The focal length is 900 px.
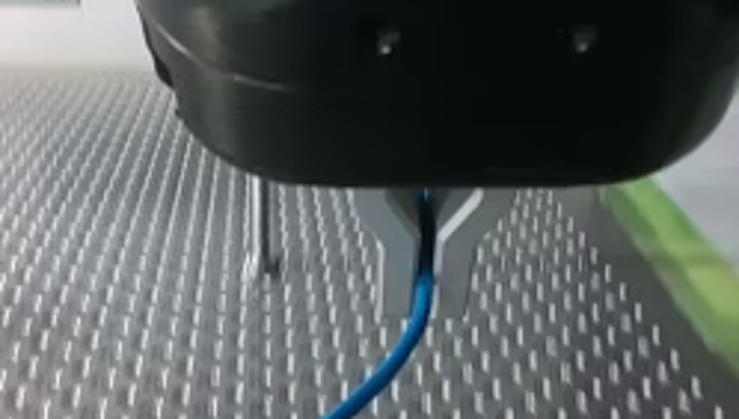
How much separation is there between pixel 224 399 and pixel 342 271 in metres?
0.121

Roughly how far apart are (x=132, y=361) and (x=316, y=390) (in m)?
0.076

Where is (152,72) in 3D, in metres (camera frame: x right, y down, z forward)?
(-0.184, -0.115, 0.770)

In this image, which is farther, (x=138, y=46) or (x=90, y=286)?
(x=138, y=46)

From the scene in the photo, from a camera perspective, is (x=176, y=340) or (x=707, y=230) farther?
(x=707, y=230)

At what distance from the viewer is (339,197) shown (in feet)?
1.725

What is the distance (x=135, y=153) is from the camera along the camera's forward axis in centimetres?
58.1

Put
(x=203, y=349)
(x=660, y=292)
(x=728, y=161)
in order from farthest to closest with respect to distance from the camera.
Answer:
(x=728, y=161) → (x=660, y=292) → (x=203, y=349)

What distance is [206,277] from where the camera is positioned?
423 millimetres

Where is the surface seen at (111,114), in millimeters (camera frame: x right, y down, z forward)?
(-187, -69, 656)

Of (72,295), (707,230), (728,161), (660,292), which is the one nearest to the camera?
(72,295)

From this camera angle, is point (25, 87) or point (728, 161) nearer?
point (728, 161)

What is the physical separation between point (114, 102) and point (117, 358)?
36.7 centimetres

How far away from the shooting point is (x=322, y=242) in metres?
0.467

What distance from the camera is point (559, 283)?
1.433 feet

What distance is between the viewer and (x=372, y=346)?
373 mm

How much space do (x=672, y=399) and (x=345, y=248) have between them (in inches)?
7.09

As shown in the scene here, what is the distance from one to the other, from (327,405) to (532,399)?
7.9 centimetres

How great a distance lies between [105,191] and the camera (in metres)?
0.517

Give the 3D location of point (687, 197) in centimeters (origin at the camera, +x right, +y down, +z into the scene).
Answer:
(19.4, -0.7, 55.8)

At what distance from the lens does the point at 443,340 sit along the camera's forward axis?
381mm

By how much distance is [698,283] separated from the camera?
444mm

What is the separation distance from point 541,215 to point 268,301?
18.5 cm
